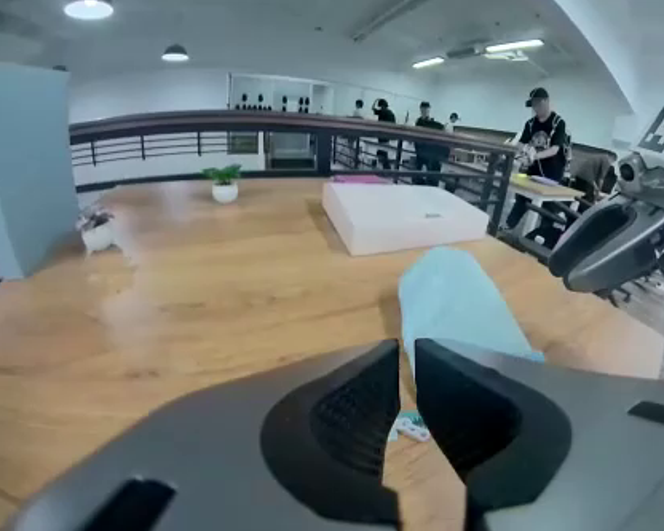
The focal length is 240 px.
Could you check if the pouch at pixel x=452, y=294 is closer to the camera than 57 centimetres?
yes
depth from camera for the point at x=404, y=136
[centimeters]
97.0
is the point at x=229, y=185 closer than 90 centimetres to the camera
yes
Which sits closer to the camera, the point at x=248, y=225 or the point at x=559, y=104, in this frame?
point at x=248, y=225
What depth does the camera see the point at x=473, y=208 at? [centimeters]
48.2
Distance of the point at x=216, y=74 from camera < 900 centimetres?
yes
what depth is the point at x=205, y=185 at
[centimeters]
73.8
